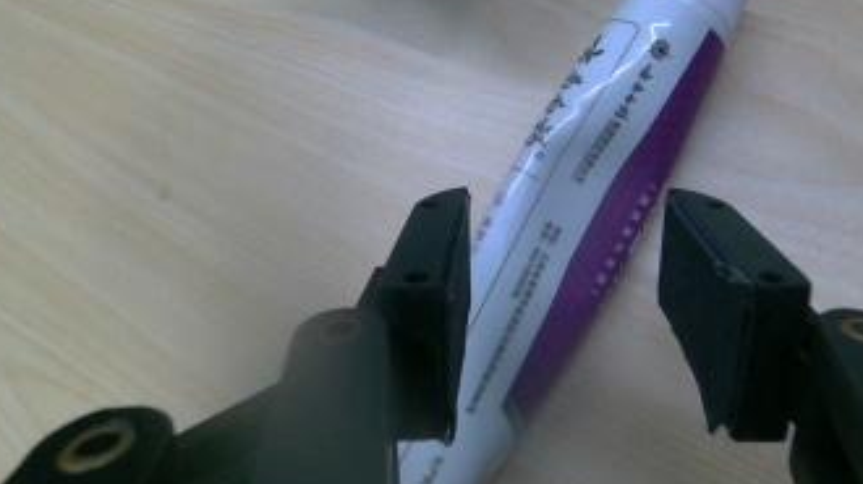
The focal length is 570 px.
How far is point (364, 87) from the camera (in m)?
0.18
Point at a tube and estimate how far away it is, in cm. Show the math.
Location: (589, 173)
Opposite edges: (500, 188), (627, 255)
Size in the image = sqrt((627 - 500)**2 + (255 - 188)**2) = 144 px
Actual size ~ 3.5 cm
Depth = focal length * actual size / size in the image = 570 * 3.5 / 144 = 13.9 cm
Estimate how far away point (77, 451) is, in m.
0.06
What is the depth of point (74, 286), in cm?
19.9
